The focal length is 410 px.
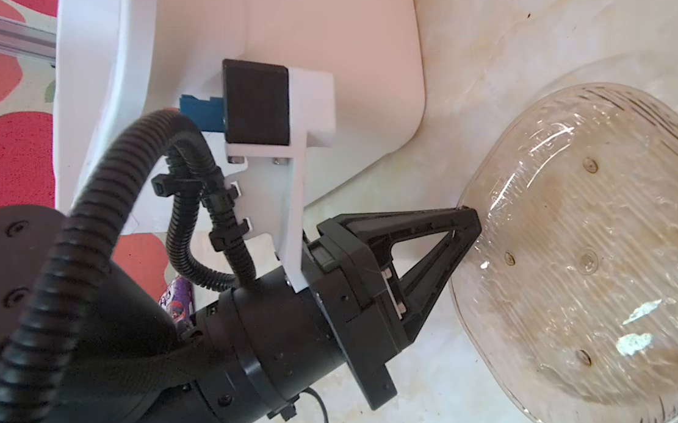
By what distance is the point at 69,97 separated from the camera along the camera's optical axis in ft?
1.463

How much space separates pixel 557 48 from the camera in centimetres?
20.5

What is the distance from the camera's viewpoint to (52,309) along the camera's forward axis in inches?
3.63

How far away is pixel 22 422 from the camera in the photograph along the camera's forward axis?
91 mm

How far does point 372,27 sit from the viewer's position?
26.1 centimetres

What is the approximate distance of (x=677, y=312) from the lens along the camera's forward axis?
149 mm

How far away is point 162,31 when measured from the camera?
0.178 meters

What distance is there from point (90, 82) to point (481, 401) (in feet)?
1.448

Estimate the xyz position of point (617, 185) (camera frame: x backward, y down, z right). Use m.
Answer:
(-0.174, -0.012, 0.134)

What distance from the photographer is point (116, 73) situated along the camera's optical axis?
0.182 m

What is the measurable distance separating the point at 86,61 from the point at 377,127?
32.3 cm

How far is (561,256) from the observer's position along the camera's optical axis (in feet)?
0.642

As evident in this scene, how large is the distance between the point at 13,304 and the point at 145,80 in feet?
0.293

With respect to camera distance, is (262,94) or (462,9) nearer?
(262,94)

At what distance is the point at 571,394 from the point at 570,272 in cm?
5.9

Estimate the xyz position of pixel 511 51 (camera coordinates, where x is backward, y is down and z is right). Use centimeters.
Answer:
(-23.0, -8.9, 10.3)

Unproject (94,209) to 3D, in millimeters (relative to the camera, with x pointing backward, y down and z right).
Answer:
(-98, 0, -49)

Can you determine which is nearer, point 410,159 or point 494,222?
point 494,222

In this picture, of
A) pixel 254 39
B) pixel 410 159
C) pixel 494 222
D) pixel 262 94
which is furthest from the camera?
pixel 410 159

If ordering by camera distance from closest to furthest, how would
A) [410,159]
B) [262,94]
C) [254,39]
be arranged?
[262,94] < [254,39] < [410,159]

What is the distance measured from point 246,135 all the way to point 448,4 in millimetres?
183

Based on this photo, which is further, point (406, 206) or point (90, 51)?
point (90, 51)

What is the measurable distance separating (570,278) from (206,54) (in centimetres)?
19.6
